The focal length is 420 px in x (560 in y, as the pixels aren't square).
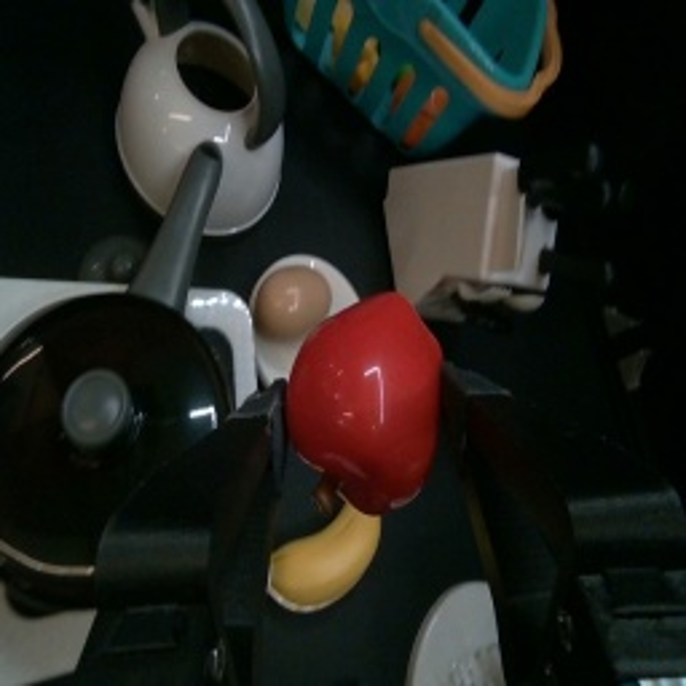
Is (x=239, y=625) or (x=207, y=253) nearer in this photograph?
(x=239, y=625)

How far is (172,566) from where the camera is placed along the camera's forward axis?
0.234 feet

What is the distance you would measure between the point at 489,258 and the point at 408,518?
18.0 centimetres

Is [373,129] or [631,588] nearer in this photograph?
[631,588]

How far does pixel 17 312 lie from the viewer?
0.246m

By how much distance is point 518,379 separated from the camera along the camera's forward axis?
18.81 inches

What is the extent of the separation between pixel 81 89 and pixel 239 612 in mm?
361

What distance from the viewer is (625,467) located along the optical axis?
0.079 meters

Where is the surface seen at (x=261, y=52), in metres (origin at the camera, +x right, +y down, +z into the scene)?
(-0.052, -0.141, 0.269)

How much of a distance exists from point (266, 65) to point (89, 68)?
178 mm

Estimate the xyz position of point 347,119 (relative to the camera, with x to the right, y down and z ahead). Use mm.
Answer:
(5, -189, 470)

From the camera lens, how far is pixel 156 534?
7.4cm

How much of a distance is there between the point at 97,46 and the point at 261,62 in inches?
7.20

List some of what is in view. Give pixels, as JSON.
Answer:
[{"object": "apple", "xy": [365, 397]}]

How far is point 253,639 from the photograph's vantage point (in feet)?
0.335

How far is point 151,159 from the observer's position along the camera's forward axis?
301mm

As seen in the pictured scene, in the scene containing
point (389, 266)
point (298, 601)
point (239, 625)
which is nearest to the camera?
point (239, 625)

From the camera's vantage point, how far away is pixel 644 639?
0.064 meters
